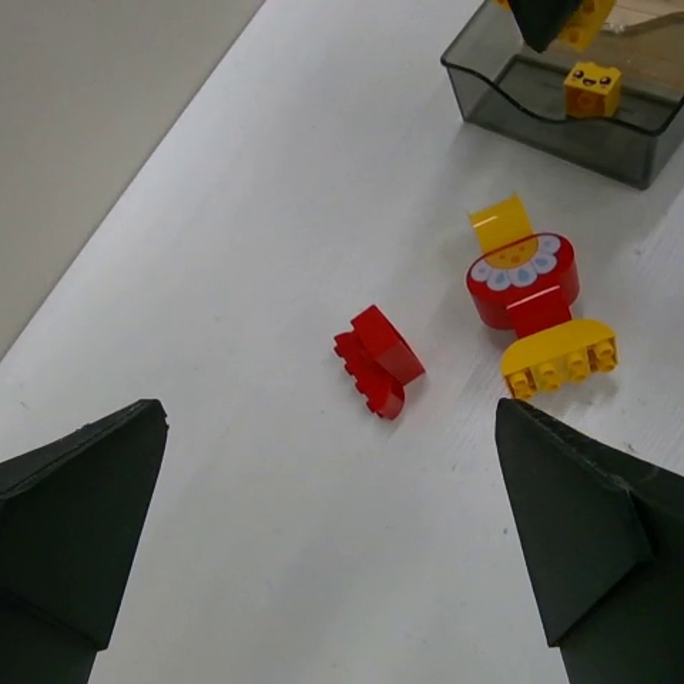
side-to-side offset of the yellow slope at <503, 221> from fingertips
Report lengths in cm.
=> About 10.1 centimetres right.
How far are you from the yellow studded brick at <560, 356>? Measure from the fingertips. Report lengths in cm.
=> roughly 19.7 centimetres
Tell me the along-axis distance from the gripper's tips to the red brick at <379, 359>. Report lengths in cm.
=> The red brick at <379, 359> is 12.7 centimetres ahead.
